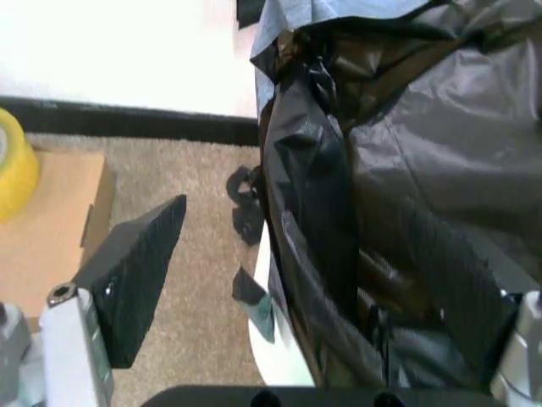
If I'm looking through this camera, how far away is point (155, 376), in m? 0.356
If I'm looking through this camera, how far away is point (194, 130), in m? 0.506
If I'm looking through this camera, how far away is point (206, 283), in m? 0.421
